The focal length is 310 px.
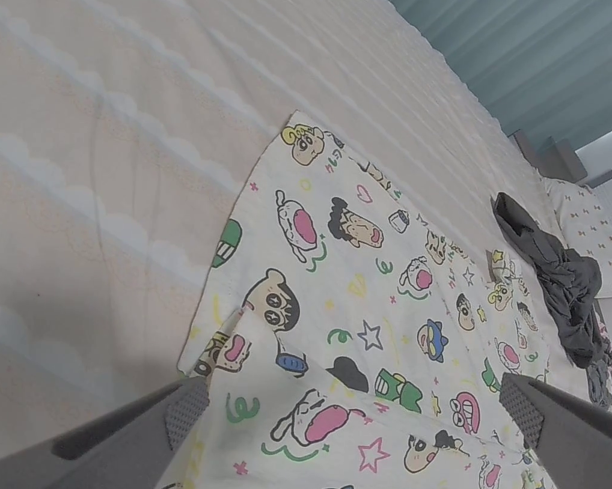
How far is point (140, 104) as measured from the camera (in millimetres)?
204

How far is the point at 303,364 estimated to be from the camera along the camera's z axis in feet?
0.57

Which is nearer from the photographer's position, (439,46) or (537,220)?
(537,220)

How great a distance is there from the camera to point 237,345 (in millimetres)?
158

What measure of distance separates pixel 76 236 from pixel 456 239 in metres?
0.43

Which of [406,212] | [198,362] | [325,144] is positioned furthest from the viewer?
[406,212]

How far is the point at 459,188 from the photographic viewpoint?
50.4 cm

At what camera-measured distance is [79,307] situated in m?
0.14

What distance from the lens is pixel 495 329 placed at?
383 millimetres

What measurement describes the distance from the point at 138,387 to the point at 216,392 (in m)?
0.04

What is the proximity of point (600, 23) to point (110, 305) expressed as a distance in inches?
76.09

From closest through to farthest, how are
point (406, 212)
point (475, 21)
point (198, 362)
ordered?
point (198, 362) → point (406, 212) → point (475, 21)

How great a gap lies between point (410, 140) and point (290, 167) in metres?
0.28

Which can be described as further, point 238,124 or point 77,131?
point 238,124

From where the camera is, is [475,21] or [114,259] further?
[475,21]

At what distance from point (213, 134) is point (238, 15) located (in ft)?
0.68

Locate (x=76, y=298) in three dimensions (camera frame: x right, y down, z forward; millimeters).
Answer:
(-116, 28, 140)

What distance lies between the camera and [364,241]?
28.4cm

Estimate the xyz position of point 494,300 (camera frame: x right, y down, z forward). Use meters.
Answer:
(0.270, 0.085, 0.397)

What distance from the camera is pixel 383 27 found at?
0.68 m

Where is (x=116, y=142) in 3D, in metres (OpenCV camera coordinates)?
(-0.125, -0.064, 0.184)

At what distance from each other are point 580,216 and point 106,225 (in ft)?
5.54

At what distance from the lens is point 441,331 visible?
11.66 inches
